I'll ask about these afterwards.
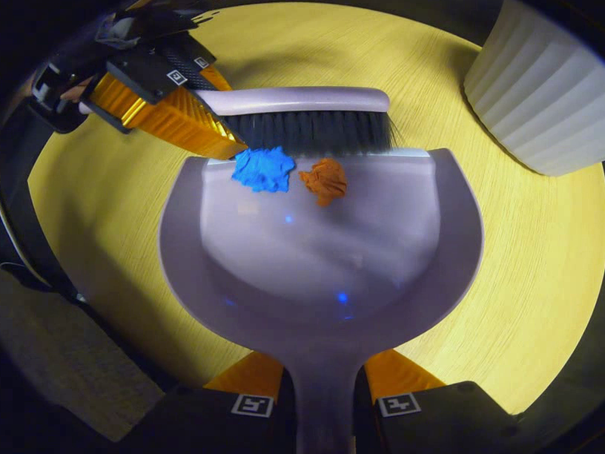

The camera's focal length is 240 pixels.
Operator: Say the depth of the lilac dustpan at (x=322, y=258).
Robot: 16.3 cm.
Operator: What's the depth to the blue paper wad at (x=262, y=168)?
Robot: 16.9 cm.
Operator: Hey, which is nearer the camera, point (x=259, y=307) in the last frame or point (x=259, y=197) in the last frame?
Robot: Point (x=259, y=307) in the last frame.
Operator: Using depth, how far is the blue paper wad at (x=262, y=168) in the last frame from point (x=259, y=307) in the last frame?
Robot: 11.1 cm.
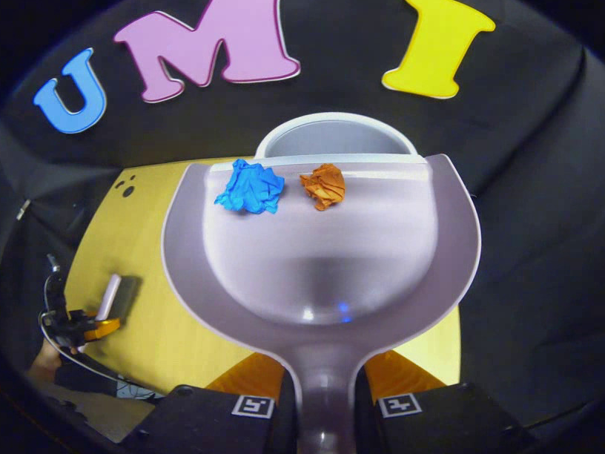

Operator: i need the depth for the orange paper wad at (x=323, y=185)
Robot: 16.6 cm.
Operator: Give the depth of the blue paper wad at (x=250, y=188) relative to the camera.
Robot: 17.5 cm.
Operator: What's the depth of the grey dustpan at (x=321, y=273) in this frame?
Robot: 15.9 cm.
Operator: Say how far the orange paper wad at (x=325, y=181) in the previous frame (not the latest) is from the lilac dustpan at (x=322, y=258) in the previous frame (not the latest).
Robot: 6.3 cm.
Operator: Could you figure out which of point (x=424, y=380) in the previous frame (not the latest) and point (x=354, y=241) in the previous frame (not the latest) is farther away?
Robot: Point (x=354, y=241) in the previous frame (not the latest).
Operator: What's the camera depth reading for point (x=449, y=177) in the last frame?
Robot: 14.6 cm.
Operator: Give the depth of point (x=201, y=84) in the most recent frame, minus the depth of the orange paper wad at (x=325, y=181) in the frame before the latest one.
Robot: 20.7 cm.
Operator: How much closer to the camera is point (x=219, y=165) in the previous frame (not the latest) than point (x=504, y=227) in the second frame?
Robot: 24.6 cm.
